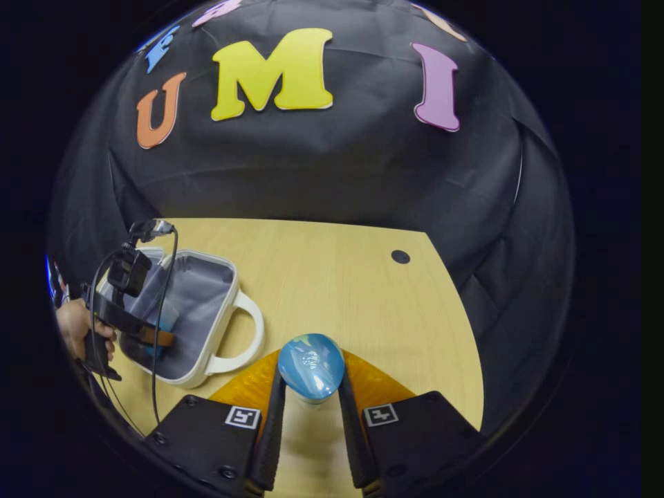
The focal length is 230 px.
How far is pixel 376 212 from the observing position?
2.359 ft

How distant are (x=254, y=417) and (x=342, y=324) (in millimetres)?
349

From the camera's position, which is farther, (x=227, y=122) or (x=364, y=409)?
(x=227, y=122)

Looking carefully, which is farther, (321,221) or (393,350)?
(321,221)

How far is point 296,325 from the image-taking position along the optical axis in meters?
0.384

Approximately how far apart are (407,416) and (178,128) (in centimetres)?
85.4

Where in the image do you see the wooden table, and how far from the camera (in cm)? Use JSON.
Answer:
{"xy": [337, 290], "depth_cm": 46.7}

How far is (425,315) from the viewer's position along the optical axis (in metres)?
0.429

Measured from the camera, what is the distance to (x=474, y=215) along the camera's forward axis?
0.709 meters

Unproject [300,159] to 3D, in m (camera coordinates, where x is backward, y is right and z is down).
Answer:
(-0.607, -0.083, -0.295)

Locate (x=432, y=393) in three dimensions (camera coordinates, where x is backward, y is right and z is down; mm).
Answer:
(-72, 47, 69)

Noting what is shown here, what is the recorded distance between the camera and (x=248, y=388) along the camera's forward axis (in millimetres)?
86

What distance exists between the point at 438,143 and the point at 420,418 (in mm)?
711

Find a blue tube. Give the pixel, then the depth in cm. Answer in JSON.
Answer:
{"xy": [310, 365], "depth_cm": 10.2}

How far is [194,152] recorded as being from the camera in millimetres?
562

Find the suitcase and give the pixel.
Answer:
(212, 325)

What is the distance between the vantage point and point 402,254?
0.593 meters

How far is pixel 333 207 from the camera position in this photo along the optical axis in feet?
2.331

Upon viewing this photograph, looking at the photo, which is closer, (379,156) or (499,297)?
(379,156)

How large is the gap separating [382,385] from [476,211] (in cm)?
82.0
